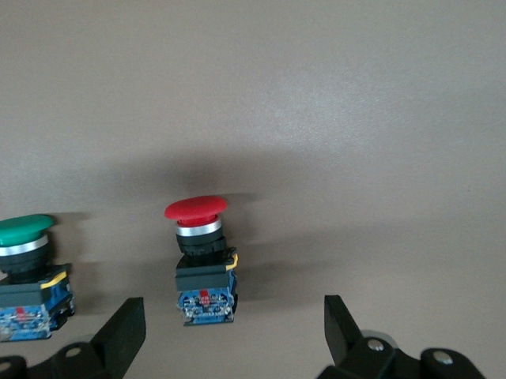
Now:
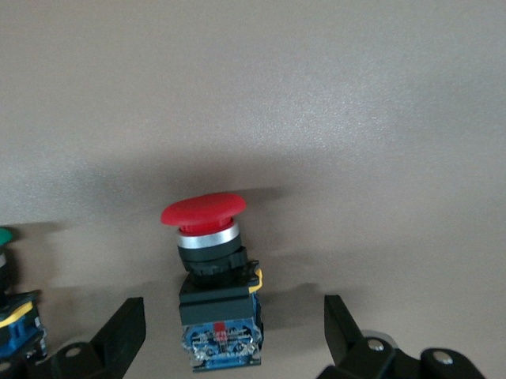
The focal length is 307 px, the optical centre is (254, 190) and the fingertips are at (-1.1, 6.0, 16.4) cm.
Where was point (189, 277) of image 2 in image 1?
[183, 257]
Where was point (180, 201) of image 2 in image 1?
[179, 201]
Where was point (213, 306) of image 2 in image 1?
[199, 278]
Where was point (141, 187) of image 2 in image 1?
[150, 187]
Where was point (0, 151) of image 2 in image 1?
[42, 156]
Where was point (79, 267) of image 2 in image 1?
[101, 247]
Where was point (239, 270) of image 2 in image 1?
[220, 253]
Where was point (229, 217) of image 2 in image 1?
[214, 214]
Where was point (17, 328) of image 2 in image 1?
[56, 289]
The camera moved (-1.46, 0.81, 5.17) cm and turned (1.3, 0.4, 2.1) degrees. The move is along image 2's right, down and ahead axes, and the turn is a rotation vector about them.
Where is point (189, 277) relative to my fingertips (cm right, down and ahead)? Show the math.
In image 1: (183, 257)
Lens distortion: small
Corrected for the turn = (183, 257) rotated by (-1.3, -0.4, -2.1) degrees = (183, 267)
Shift in y = 267 - 277 = -10 px
Pixels from centre = 267 - 190 = 77 px
Depth = (focal length * move down - pixels from centre * move ahead) / shift = (307 * 0.81 - 77 * 5.17) / (-10) = (248.67 - 398.09) / (-10) = -149.42 / (-10) = 14.9 cm
Right of the camera = (x - centre x) * depth / focal length = (189 - 254) * 14.9 / 307 = -3.2 cm
Down from the camera = (y - centre y) * depth / focal length = (277 - 190) * 14.9 / 307 = 4.2 cm
From the fingertips = (right, down, depth) - fingertips = (-3.2, 4.2, 14.9) - (-1.1, 6.0, 16.4) = (-2.1, -1.8, -1.5) cm
Would the fingertips close on that exact spot? no
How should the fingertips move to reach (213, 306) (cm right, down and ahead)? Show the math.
In image 1: (199, 278)
Lens distortion: small
Corrected for the turn = (199, 278) rotated by (-1.3, -0.4, -2.1) degrees = (200, 288)
Shift in y = 288 - 306 = -18 px
Pixels from centre = 288 - 190 = 98 px
Depth = (focal length * move down - pixels from centre * move ahead) / shift = (307 * 0.81 - 98 * 5.17) / (-18) = (248.67 - 506.66) / (-18) = -257.99 / (-18) = 14.3 cm
Right of the camera = (x - centre x) * depth / focal length = (213 - 254) * 14.3 / 307 = -1.9 cm
Down from the camera = (y - centre y) * depth / focal length = (306 - 190) * 14.3 / 307 = 5.4 cm
From the fingertips = (right, down, depth) - fingertips = (-1.9, 5.4, 14.3) - (-1.1, 6.0, 16.4) = (-0.8, -0.6, -2.1) cm
Would the fingertips close on that exact spot? yes
